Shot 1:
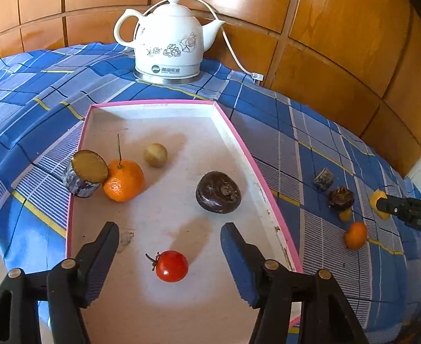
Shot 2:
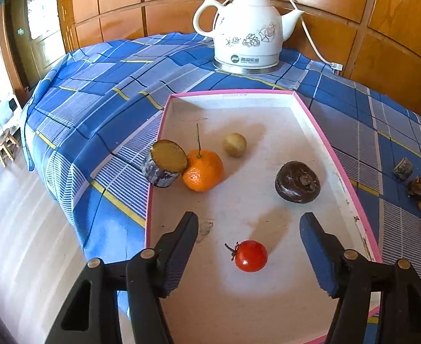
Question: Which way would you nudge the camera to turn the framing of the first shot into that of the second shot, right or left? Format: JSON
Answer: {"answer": "left"}

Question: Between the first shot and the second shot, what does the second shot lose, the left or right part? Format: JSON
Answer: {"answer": "right"}

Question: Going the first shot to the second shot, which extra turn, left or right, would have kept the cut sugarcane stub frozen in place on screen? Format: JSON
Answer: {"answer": "right"}

